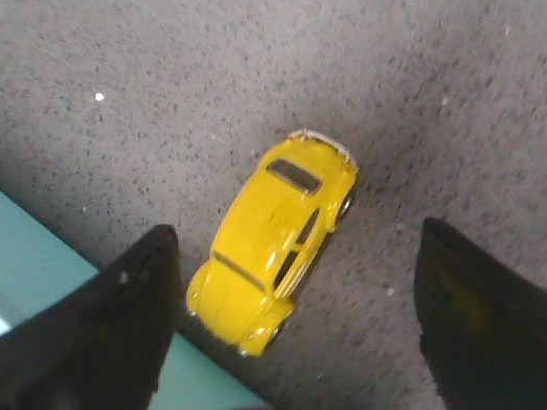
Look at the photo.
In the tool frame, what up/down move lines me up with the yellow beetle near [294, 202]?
down by 3.6 cm
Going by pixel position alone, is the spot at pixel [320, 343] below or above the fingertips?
below
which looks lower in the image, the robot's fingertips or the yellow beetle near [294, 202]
the robot's fingertips
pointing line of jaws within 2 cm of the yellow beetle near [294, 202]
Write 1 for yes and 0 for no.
0
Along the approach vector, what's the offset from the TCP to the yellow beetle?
about 10.7 cm
